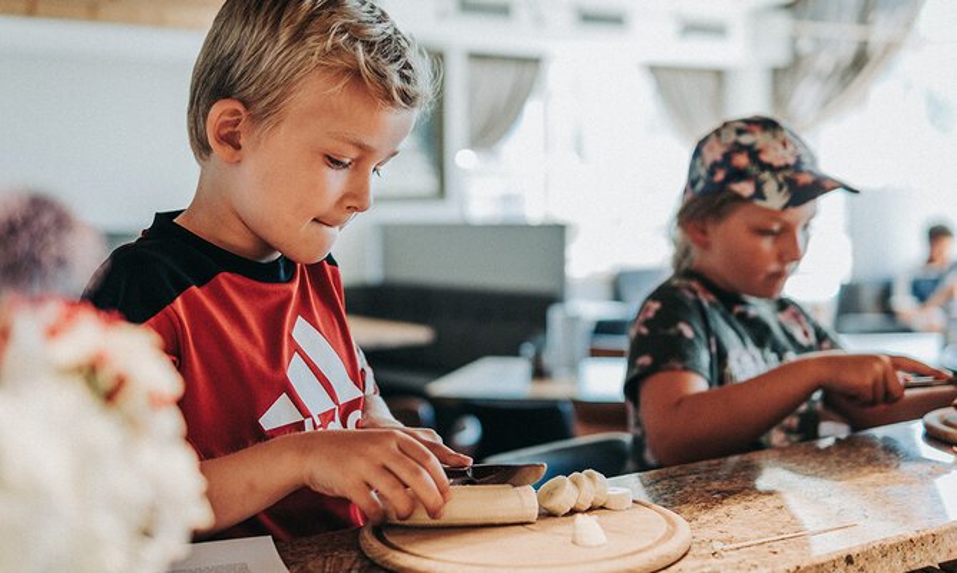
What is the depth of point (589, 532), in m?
0.885
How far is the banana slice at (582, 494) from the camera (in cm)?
100.1
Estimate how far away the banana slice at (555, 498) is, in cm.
98.9
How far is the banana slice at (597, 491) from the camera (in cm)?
101.1
